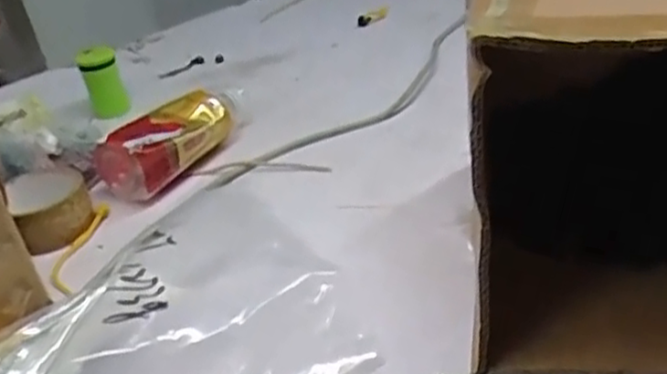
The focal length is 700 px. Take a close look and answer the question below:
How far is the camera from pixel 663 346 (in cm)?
45.6

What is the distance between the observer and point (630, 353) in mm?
457

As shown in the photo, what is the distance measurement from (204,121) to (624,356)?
18.93 inches

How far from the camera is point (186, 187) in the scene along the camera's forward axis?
74.6 cm

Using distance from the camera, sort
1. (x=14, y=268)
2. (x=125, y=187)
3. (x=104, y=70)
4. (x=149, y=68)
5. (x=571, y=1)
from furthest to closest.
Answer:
1. (x=149, y=68)
2. (x=104, y=70)
3. (x=125, y=187)
4. (x=14, y=268)
5. (x=571, y=1)

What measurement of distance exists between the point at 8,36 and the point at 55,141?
1572mm

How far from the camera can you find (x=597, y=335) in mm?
470

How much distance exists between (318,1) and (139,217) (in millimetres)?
535

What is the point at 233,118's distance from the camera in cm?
79.8

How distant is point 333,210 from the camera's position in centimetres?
66.3

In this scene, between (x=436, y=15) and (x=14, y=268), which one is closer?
(x=14, y=268)

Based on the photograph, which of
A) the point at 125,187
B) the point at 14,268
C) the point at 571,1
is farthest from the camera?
the point at 125,187

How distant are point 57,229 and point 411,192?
0.338 m

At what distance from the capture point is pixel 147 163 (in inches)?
27.54

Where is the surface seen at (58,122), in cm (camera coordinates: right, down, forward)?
(-34.7, -8.1, 89.6)

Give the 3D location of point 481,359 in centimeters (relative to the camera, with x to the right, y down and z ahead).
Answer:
(10.1, 11.7, 46.9)

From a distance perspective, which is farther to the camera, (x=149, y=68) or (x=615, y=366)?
(x=149, y=68)

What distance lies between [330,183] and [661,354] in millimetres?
352

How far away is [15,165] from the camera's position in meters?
0.727

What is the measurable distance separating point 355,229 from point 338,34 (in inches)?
20.27

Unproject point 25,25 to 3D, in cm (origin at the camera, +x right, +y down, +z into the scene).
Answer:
(-91.0, -47.9, 210.0)

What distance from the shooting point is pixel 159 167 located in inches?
27.82

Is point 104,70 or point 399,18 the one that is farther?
point 399,18
